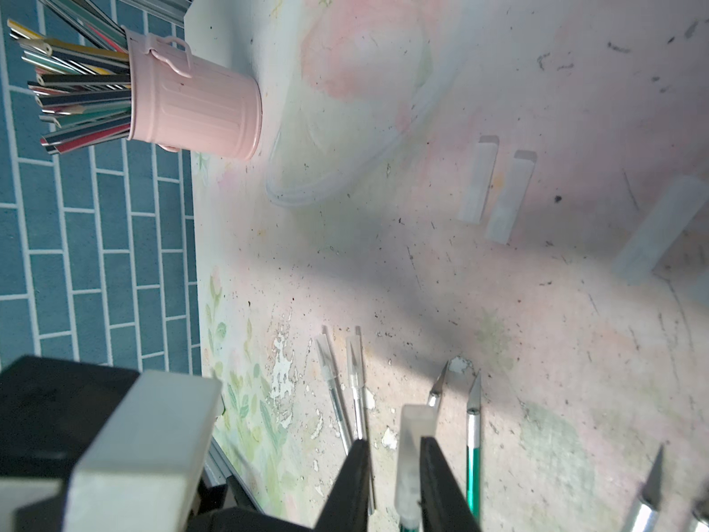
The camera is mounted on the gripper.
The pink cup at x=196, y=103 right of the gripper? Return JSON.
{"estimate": false}

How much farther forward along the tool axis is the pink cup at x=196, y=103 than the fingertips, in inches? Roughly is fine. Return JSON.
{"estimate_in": 11}

